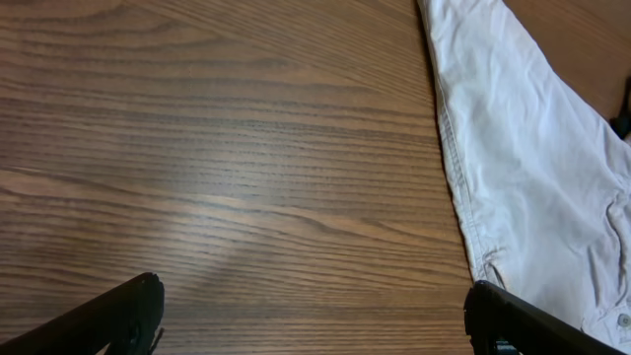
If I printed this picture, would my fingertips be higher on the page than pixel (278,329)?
yes
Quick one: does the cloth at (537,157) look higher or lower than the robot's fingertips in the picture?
higher
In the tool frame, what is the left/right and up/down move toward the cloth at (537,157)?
right: 0.275 m; down: 0.077 m
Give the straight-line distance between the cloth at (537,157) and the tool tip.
0.410 m
